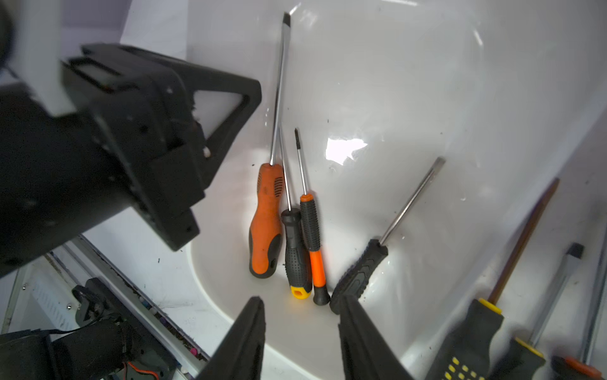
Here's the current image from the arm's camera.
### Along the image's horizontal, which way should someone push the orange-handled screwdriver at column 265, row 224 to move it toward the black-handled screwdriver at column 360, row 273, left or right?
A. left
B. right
B.

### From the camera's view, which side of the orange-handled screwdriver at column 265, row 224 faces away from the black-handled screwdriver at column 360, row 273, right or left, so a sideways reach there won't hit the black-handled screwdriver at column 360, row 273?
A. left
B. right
A.

